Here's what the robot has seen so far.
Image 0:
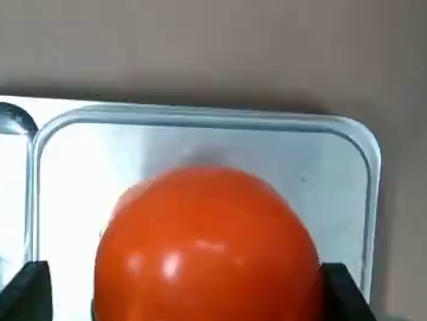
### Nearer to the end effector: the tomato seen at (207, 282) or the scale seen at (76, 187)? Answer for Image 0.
tomato

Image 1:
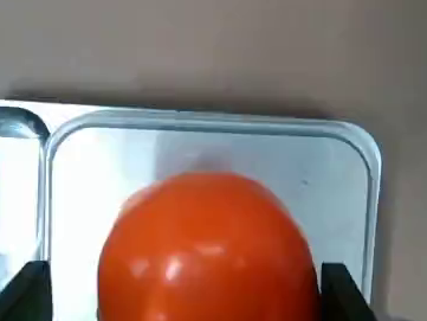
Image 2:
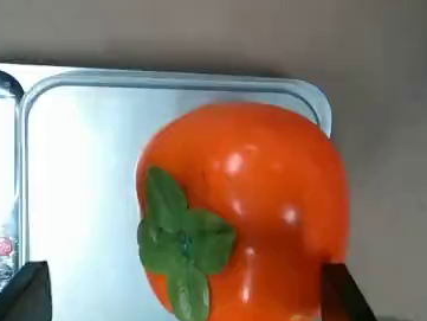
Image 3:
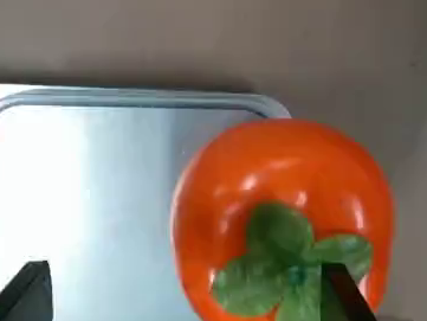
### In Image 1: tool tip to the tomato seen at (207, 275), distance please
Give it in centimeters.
3.5

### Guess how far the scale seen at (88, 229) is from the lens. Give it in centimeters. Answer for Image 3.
22.2

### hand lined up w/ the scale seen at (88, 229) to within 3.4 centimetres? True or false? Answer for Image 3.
false

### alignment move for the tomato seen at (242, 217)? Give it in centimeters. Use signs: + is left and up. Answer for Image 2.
[-1.7, +2.2]

